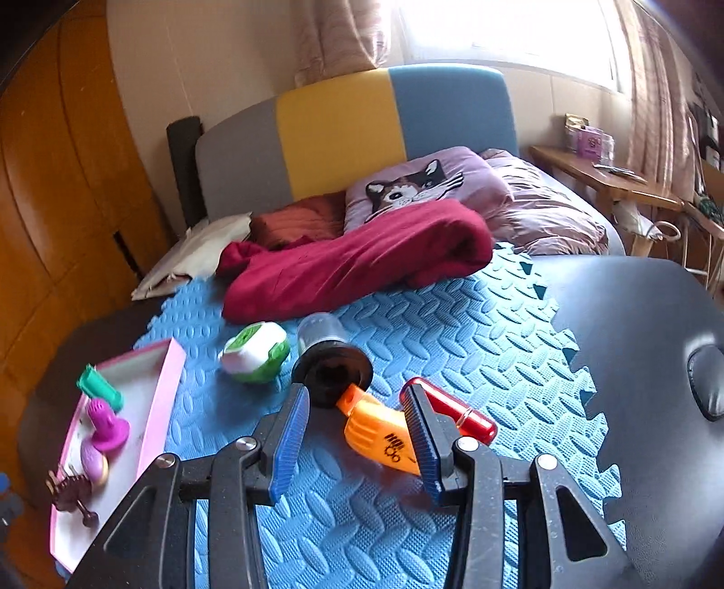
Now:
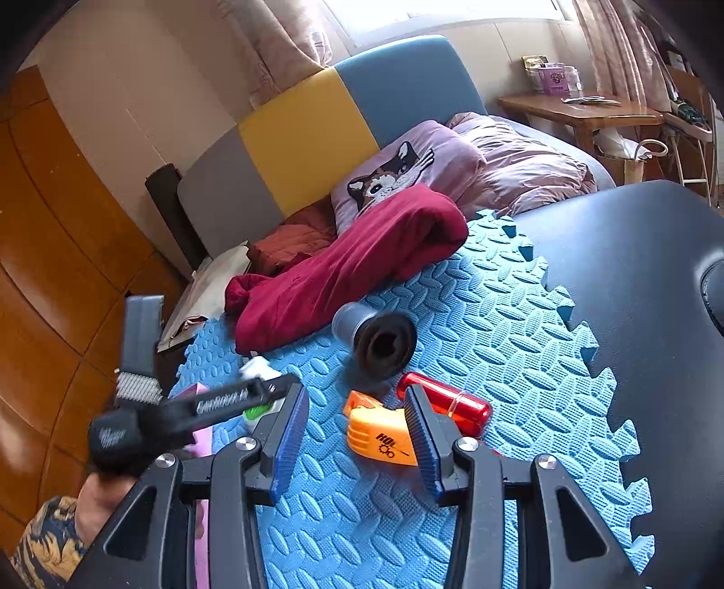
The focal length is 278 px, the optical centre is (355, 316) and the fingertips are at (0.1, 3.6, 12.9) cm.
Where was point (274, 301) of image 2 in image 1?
[276, 274]
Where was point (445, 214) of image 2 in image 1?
[478, 232]
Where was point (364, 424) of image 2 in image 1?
[373, 420]
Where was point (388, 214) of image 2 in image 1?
[418, 218]
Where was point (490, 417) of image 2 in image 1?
[495, 437]
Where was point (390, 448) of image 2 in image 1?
[397, 451]
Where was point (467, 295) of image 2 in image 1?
[479, 316]
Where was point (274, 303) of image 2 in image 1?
[275, 275]
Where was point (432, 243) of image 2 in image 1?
[456, 257]
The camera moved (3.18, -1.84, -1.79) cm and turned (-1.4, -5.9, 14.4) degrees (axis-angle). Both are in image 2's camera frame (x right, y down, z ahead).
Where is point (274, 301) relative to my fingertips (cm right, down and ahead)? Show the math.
Same point in image 1: (276, 274)
Lens distortion: small
Without the rotation = (276, 274) rotated by (1.4, 5.9, -14.4) degrees = (297, 285)
Parallax in x = 297 - 274 = 23 px
Pixels from centre = 297 - 355 = -58 px
Depth = (focal length * move right - pixels from centre * move ahead) / parallax = (278 * 3.18 - (-58) * (-1.79)) / 23 = (884.04 - 103.82) / 23 = 780.22 / 23 = 33.9 cm
Right of the camera ~ -10.2 cm
Down from the camera ~ -1.8 cm
From the fingertips = (right, down, depth) - fingertips = (-10.2, -1.8, 33.9) - (0.1, 3.6, 12.9) = (-10.3, -5.4, 21.0) cm
Between the fingers? no
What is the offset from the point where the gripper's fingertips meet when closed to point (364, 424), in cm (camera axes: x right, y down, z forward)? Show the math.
Same point in image 1: (373, 420)
Lens distortion: small
Without the rotation = (373, 420) rotated by (1.4, 5.9, -14.4) degrees = (426, 403)
Parallax in x = 426 - 364 = 62 px
Pixels from centre = 426 - 355 = 71 px
Depth = (focal length * move right - pixels from centre * move ahead) / parallax = (278 * 3.18 - 71 * (-1.79)) / 62 = (884.04 - (-127.09)) / 62 = 1011.13 / 62 = 16.3 cm
Right of the camera ~ 0.5 cm
Down from the camera ~ 6.7 cm
From the fingertips = (right, down, depth) - fingertips = (0.5, 6.7, 16.3) - (0.1, 3.6, 12.9) = (0.4, 3.1, 3.4) cm
Between the fingers? no
